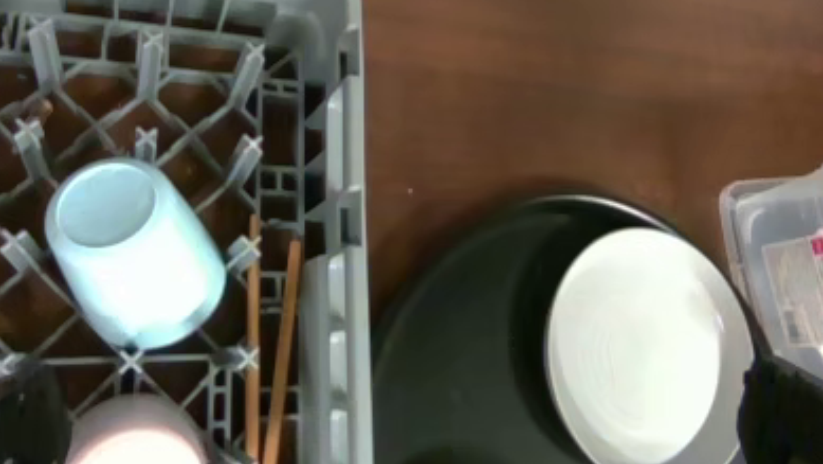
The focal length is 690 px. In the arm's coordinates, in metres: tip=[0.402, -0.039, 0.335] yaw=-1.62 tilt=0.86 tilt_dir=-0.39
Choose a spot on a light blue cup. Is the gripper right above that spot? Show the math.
Light blue cup: pixel (132, 242)
Where the gripper would land: (191, 394)
Gap right in the image ≈ -0.041 m
Gap up in the image ≈ 0.063 m
Image right, in the arm's axes = (cos(yaw), sin(yaw)) = (cos(-1.62), sin(-1.62)) = (-0.049, -0.999)
Image up, in the arm's axes = (-sin(yaw), cos(yaw)) = (0.999, -0.049)
Move = gap right × image right + gap up × image up = -0.041 × (-0.049, -0.999) + 0.063 × (0.999, -0.049) = (0.065, 0.038) m
Goal = tip + move = (0.402, -0.039) + (0.065, 0.038) = (0.467, -0.001) m
Distance to move = √(0.065² + 0.038²) = 0.075 m
Lined up (within 0.02 m)? 0.075 ≥ 0.02, so no
